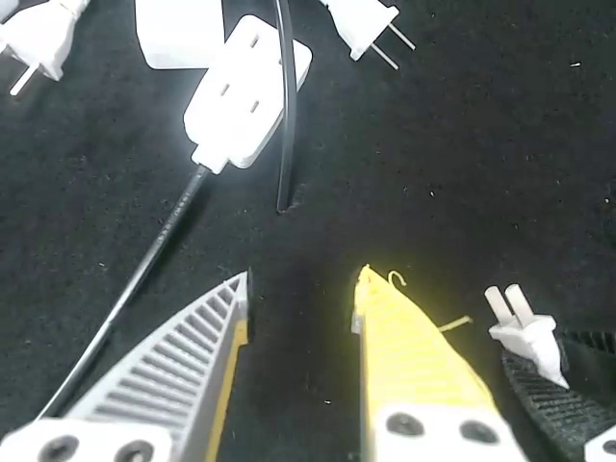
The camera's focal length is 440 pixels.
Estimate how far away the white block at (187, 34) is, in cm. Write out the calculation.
True size ≈ 2.9 cm
Edges: (138, 34), (223, 34)
Size in pixels = 223 − 138 = 85 px
Depth = focal length × true size ÷ size in pixels = 440 × 2.9 ÷ 85 = 15.0 cm
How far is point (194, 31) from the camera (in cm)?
15.2
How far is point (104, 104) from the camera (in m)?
0.162
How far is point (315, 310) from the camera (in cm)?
16.4
